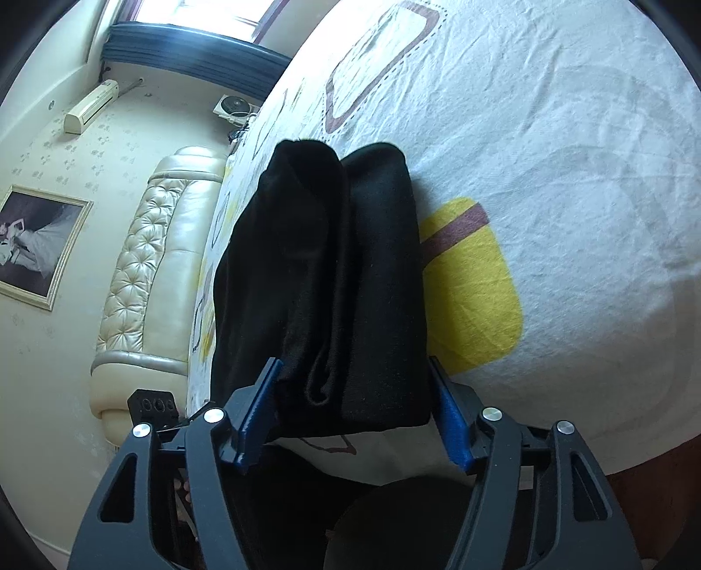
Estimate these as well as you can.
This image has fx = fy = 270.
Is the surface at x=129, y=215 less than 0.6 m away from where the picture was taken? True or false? False
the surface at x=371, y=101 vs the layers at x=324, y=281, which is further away surface at x=371, y=101
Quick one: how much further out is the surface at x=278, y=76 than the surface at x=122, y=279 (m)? 1.067
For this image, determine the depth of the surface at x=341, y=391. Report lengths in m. 0.103
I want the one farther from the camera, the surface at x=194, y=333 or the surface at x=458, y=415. surface at x=194, y=333
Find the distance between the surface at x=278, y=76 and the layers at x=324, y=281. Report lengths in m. 3.174
